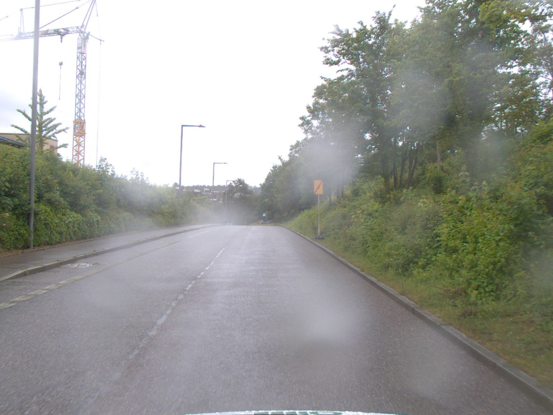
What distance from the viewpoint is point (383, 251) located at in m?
13.2

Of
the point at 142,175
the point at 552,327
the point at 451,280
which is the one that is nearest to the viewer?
the point at 552,327

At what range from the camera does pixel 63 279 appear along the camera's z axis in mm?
11248

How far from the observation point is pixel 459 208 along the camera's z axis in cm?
1165

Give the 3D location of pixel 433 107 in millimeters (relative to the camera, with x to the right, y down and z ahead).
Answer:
(4476, -2718, 15996)

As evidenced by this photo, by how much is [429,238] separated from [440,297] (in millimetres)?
3373

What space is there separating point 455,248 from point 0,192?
1223 cm

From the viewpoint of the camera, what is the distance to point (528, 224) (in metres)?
8.33

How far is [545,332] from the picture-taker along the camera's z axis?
5982mm

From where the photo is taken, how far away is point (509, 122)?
174 feet

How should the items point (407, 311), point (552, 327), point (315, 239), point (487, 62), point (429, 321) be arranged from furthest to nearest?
point (315, 239) > point (487, 62) > point (407, 311) > point (429, 321) > point (552, 327)

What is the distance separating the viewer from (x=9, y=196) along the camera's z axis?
15.3m

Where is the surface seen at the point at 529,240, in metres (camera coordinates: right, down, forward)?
(3.71, 0.46, 8.24)

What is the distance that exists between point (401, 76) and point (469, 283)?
7610 mm

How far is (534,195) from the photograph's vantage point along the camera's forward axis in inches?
321

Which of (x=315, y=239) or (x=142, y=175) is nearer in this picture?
(x=315, y=239)

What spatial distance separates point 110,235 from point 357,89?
12482 mm

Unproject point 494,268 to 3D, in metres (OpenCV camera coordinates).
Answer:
(3.15, 0.83, 8.10)

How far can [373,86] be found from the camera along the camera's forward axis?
2277 centimetres

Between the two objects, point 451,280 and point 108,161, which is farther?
point 108,161

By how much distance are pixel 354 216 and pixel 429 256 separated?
10.8 m

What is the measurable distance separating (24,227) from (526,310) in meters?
13.8

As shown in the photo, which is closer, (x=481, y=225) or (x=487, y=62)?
(x=481, y=225)
